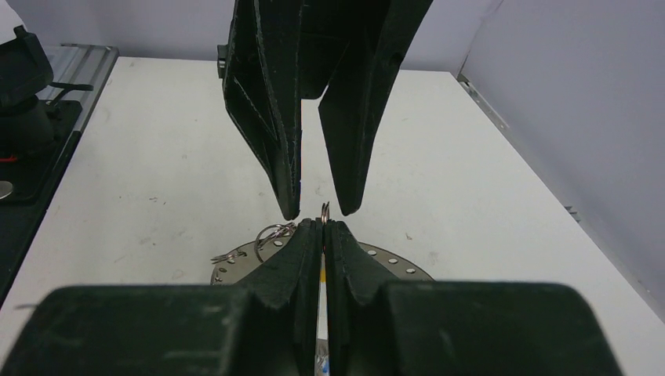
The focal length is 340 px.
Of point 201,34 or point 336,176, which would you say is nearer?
point 336,176

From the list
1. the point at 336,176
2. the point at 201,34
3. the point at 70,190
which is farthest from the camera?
the point at 201,34

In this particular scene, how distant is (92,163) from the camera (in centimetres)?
43.7

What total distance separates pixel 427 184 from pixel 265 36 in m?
0.423

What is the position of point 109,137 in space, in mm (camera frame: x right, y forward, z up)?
(-310, 474, 70)

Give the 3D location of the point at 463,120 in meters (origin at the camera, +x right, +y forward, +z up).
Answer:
(0.259, 0.662, 0.131)

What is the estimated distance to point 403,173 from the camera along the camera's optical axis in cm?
52.2

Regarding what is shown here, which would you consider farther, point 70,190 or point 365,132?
point 70,190

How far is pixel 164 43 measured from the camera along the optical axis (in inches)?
25.48

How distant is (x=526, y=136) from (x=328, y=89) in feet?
1.960

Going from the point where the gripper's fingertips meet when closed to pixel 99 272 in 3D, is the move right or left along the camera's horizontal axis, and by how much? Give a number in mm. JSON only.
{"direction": "left", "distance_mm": 229}

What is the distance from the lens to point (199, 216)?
0.405 metres

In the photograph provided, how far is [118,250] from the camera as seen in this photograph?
358 mm

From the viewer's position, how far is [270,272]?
0.289 ft

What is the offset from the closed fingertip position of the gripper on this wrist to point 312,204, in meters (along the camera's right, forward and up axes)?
(-0.020, 0.300, -0.004)

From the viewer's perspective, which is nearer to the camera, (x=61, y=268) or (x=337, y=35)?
(x=337, y=35)

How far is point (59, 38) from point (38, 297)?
0.522 m

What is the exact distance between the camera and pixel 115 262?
0.349 metres

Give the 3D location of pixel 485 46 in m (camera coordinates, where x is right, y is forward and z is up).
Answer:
(0.344, 0.746, 0.312)

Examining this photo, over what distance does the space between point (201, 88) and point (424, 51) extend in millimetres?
494

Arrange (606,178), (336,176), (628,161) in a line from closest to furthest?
1. (336,176)
2. (628,161)
3. (606,178)

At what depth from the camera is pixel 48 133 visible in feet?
1.385

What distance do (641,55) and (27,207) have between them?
790 millimetres

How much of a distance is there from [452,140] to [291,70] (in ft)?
1.715

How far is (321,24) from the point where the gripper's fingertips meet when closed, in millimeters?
97

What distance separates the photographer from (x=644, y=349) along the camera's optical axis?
377 mm

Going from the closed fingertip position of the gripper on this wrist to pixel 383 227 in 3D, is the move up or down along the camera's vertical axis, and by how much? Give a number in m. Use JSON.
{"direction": "down", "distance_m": 0.033}
